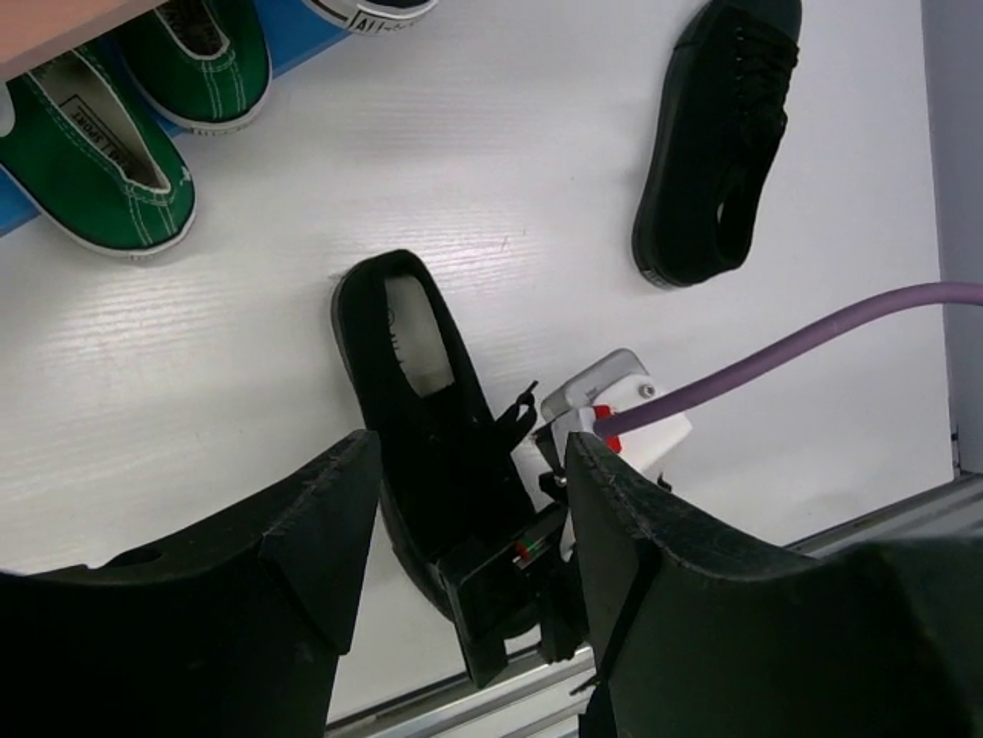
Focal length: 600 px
Quick one: lateral offset from the jaws to the all-black shoe at (455, 492) in centimeters? Return JSON. Count left as positive.
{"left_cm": 1.7}
Teleop check — nudging the hand 5 cm forward, would it still be short of the all-black shoe at (455, 492)? Return JSON.
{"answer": true}
